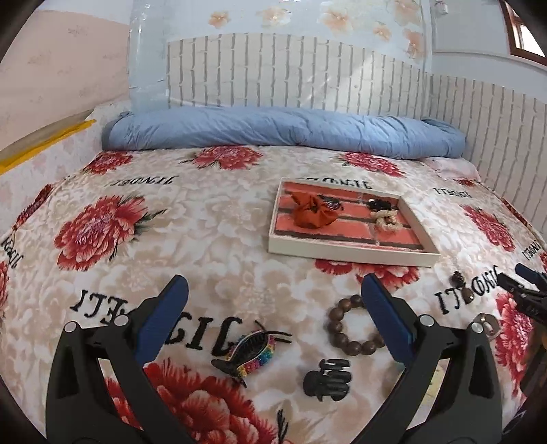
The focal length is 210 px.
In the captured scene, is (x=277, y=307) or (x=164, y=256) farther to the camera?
(x=164, y=256)

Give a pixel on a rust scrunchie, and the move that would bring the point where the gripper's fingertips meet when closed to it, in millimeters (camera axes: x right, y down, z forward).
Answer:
(309,212), offset (67, -45, 261)

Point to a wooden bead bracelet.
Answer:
(352, 325)

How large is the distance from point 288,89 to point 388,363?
1334 mm

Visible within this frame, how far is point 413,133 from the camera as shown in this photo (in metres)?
0.857

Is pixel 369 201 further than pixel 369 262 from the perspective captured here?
Yes

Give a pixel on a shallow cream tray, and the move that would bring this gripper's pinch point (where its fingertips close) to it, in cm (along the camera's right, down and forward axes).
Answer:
(348, 252), offset (12.0, 2.1, 19.1)

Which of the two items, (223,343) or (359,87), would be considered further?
(359,87)

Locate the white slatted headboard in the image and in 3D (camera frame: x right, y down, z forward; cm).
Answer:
(291,71), at (10.5, -87.6, 104.7)

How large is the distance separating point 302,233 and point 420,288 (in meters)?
0.245

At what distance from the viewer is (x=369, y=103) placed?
1.167 m

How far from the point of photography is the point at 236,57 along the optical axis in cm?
97.5

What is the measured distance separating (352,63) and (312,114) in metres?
0.576

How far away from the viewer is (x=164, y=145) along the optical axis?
2.689ft

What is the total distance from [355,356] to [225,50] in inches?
56.08

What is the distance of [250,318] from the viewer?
0.246 meters

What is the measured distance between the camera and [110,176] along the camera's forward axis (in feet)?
1.988

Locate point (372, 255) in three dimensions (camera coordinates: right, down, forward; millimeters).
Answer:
(164, 62, 319)

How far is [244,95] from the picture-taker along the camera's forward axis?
3.671 feet

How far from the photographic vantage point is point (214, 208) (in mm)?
446

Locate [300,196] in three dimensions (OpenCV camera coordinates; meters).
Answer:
(0.053, -0.041, 0.412)

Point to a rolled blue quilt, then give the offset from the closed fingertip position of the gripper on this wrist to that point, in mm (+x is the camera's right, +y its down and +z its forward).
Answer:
(283,128), offset (43, -415, 713)

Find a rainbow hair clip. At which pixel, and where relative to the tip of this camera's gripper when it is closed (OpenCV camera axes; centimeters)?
(251, 351), offset (-2.3, 10.7, 5.9)
